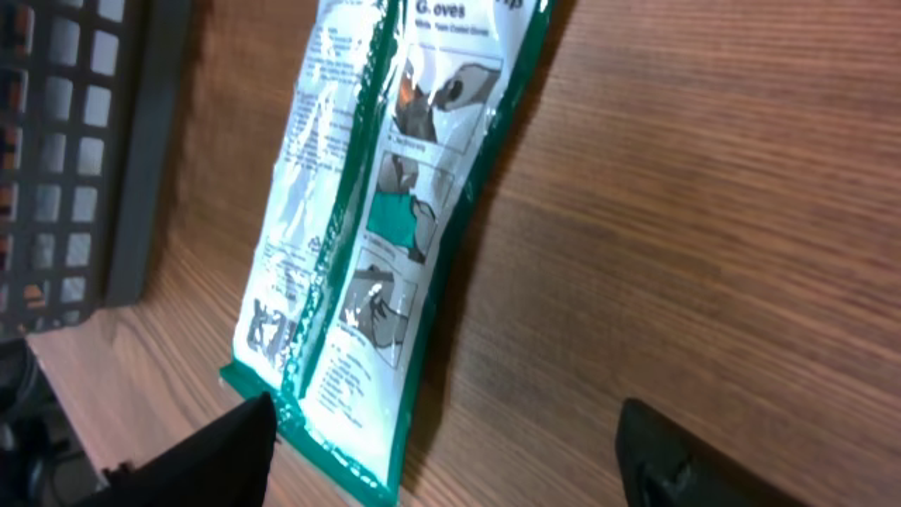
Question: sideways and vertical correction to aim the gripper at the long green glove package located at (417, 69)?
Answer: Left: 1 centimetre / up: 6 centimetres

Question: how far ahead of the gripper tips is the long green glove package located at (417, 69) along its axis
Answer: 14 centimetres

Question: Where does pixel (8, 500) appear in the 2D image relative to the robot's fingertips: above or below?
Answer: Below

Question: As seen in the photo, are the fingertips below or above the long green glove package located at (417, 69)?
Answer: Below

